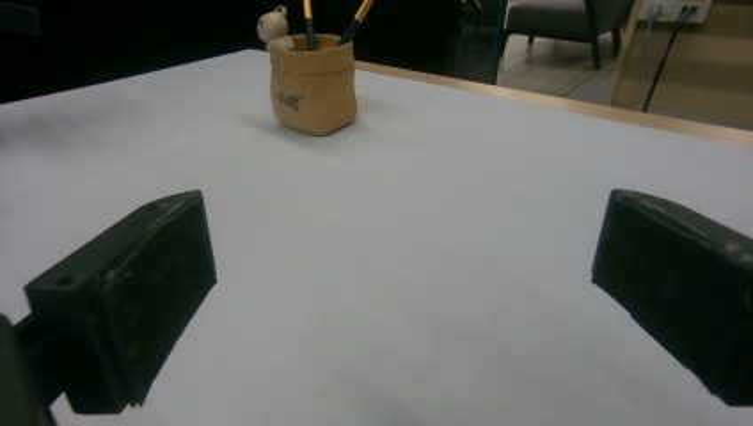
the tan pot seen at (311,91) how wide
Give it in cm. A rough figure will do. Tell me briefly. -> The width across the tan pot seen at (311,91) works out to 8 cm.
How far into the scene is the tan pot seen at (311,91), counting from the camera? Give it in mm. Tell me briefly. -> The tan pot seen at (311,91) lies at roughly 342 mm from the camera.
